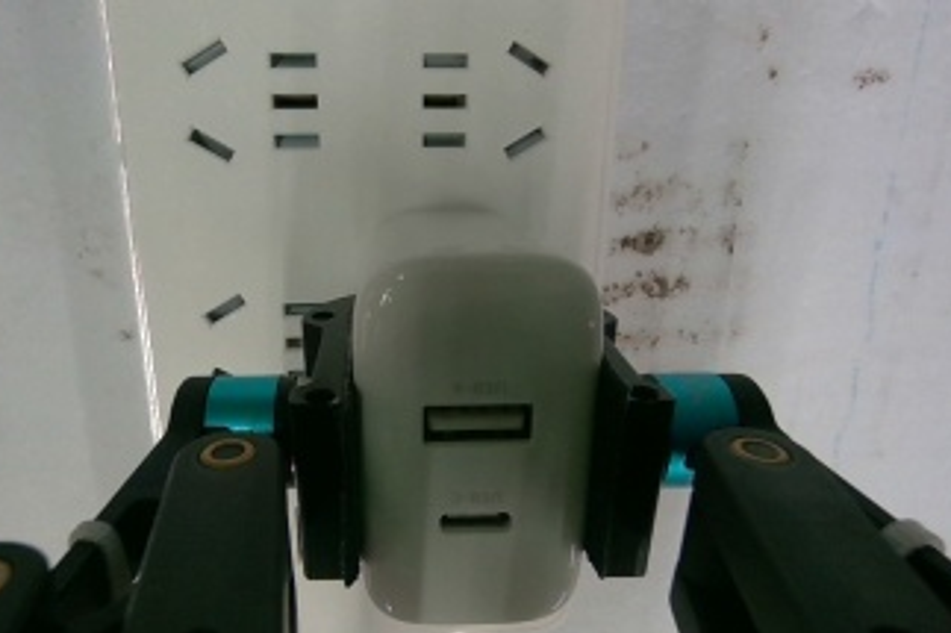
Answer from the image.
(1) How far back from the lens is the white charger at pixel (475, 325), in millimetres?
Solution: Approx. 82 mm
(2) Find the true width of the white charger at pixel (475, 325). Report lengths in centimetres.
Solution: Approx. 3.1 cm
